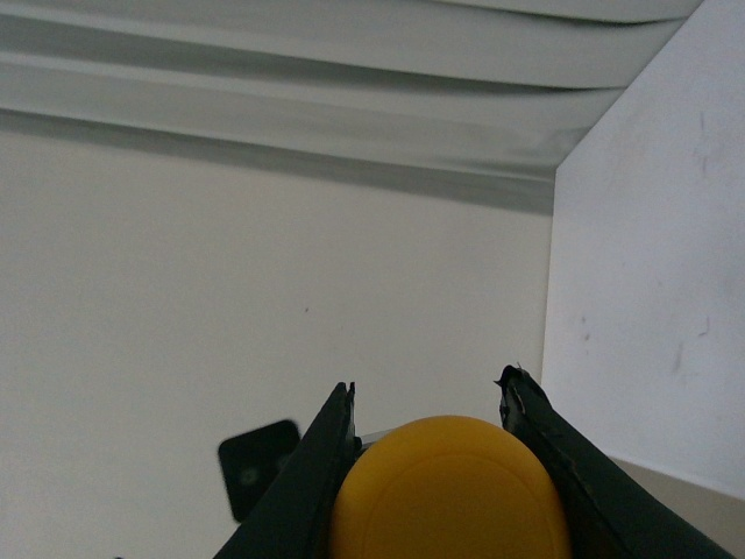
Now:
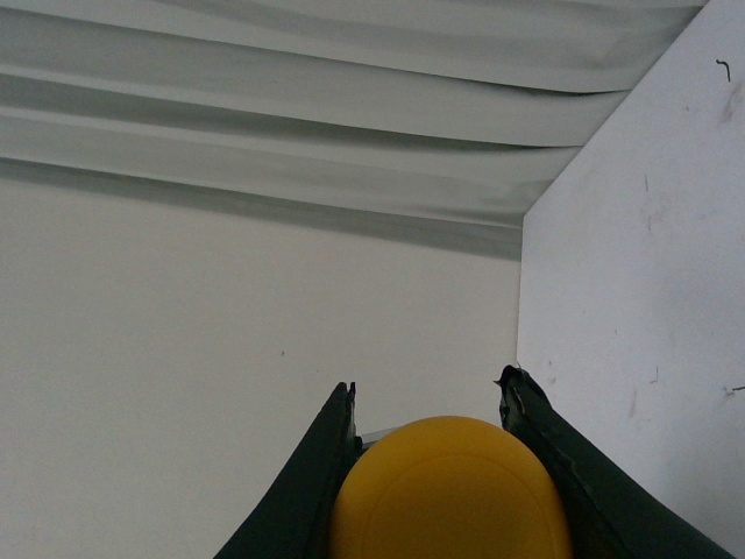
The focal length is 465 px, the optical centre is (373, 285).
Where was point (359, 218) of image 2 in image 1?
[382, 172]
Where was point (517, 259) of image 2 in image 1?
[548, 212]
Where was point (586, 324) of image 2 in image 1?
[625, 277]
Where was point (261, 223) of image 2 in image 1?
[281, 179]
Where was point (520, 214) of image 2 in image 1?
[553, 166]
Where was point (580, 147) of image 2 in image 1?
[624, 87]
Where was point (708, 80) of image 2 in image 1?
out of view
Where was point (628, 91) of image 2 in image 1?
[683, 19]
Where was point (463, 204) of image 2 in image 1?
[492, 155]
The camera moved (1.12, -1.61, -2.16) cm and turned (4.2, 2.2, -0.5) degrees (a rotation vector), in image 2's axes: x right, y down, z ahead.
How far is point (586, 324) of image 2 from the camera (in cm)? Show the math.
Same point in image 1: (625, 277)
Lens distortion: small
Without the rotation = (625, 277) rotated by (-4.2, -2.2, 0.5) degrees = (603, 313)
Parallax in x = 603 - 586 = 17 px
Pixels from centre = 603 - 373 = 230 px
Depth = (focal length * move right - pixels from centre * move ahead) / parallax = (465 * 1.12 - 230 * (-2.16)) / 17 = (520.8 - (-496.8)) / 17 = 1017.6 / 17 = 59.9 cm
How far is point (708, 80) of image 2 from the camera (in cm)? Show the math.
Same point in image 1: out of view, so can't triangulate
Depth by eye ~ 42.2 cm
